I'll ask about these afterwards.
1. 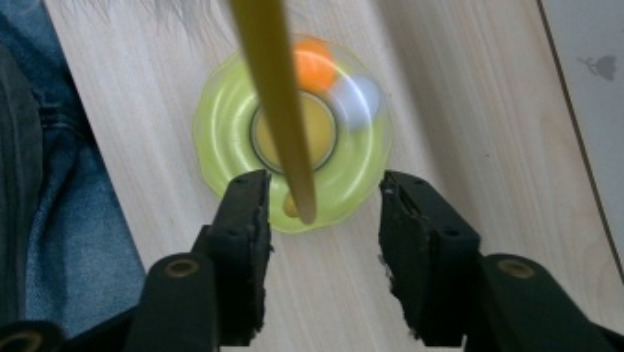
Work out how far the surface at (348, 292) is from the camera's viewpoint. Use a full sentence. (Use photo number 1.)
The estimated depth of the surface at (348, 292) from the camera is 9.0 inches.
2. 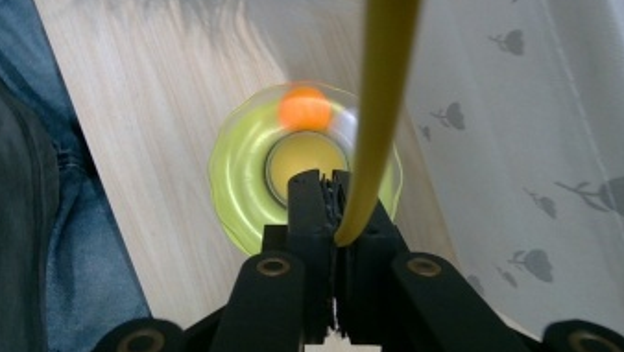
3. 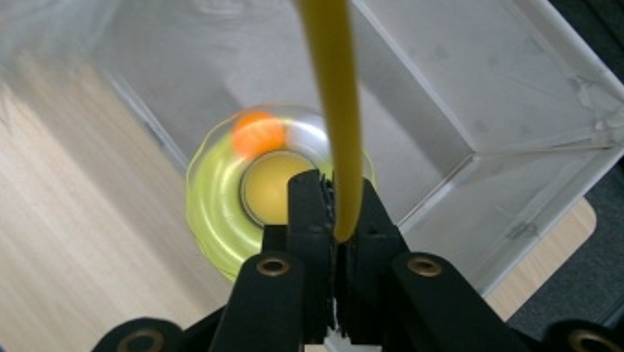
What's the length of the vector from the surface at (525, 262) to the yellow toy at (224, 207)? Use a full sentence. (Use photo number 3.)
distance from the surface at (525, 262) to the yellow toy at (224, 207) is roughly 17.2 inches
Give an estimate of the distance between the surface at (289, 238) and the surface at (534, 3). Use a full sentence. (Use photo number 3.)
Measured in 3D, the distance from the surface at (289, 238) to the surface at (534, 3) is 12.5 inches.
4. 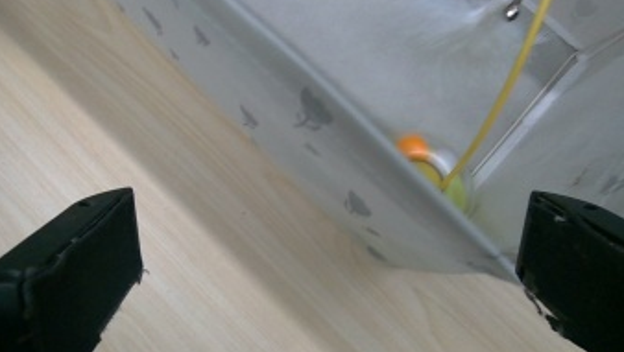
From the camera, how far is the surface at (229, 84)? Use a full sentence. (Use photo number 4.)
The surface at (229, 84) is at a depth of 9.4 inches.
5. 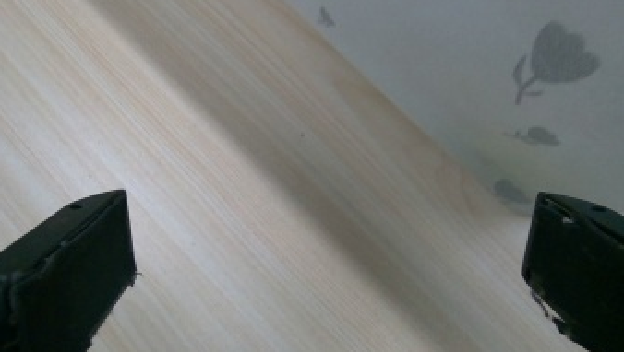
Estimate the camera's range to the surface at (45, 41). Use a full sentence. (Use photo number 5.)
The surface at (45, 41) sits 9.7 inches from the camera.
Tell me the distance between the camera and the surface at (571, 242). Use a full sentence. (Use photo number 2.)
The distance from the camera to the surface at (571, 242) is 7.7 inches.
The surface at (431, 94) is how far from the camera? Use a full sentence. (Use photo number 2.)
The surface at (431, 94) has a depth from the camera of 11.0 inches.
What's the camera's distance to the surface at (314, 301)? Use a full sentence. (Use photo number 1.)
Seen from the camera, the surface at (314, 301) lies at a depth of 9.0 inches.
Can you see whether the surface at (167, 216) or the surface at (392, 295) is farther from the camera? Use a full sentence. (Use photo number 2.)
Between the surface at (167, 216) and the surface at (392, 295), the one lying at greater depth is the surface at (167, 216).
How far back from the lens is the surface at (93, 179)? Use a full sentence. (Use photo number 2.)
The estimated depth of the surface at (93, 179) from the camera is 15.0 inches.
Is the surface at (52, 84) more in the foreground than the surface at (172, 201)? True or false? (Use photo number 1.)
False
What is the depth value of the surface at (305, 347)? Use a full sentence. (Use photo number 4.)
Seen from the camera, the surface at (305, 347) lies at a depth of 12.7 inches.
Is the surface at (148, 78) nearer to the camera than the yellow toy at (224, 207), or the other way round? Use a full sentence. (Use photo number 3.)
Between the yellow toy at (224, 207) and the surface at (148, 78), the lens is nearest to the yellow toy at (224, 207).
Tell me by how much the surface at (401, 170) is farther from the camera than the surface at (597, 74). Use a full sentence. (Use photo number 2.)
Depth-wise, the surface at (401, 170) exceeds the surface at (597, 74) by 7.1 inches.
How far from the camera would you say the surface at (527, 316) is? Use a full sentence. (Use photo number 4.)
The distance from the camera to the surface at (527, 316) comes out to 13.2 inches.
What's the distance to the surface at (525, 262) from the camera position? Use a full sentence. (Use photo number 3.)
Along the camera's viewing axis, the surface at (525, 262) is 19.1 inches out.
